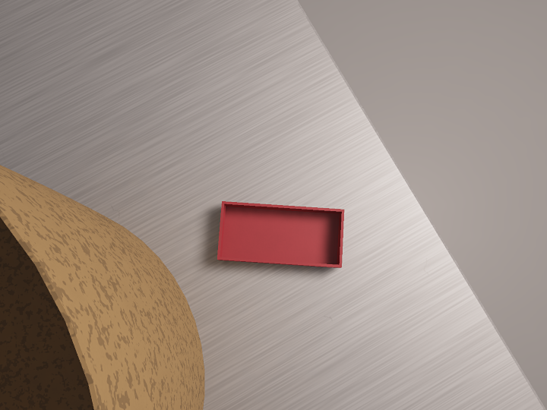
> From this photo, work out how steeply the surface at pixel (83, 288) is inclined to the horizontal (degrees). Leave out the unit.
90
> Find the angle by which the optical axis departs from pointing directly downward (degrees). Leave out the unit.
8
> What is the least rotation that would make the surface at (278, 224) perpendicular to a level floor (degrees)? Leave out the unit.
90
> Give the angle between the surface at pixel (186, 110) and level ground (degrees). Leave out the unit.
0
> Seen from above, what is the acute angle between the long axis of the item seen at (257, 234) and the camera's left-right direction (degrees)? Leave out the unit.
4
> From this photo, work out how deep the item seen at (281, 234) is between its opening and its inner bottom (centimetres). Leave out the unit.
1.1
